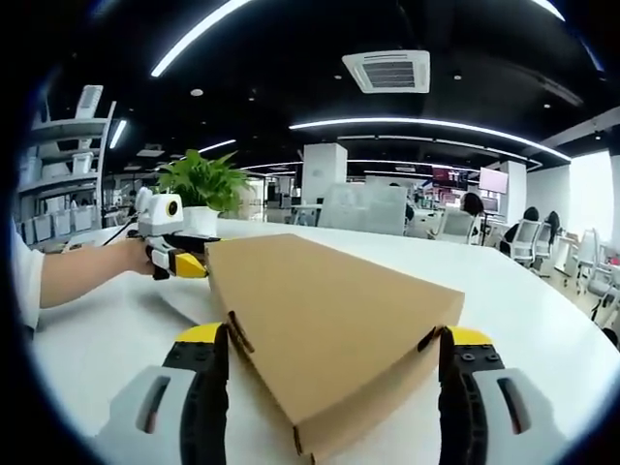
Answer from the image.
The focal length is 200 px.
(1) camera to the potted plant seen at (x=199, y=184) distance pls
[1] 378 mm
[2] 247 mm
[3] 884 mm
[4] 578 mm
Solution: 4
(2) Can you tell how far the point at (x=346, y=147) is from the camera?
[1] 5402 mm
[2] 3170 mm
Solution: 1
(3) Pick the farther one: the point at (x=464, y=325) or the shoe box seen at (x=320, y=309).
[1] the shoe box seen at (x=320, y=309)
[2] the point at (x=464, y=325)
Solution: 2
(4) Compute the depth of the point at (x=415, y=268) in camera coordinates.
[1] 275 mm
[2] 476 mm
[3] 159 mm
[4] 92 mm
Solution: 2
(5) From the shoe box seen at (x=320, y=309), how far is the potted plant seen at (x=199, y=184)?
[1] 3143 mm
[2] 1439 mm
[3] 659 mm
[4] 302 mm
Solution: 3
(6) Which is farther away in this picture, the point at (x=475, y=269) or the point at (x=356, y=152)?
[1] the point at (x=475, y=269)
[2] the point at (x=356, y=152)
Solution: 2
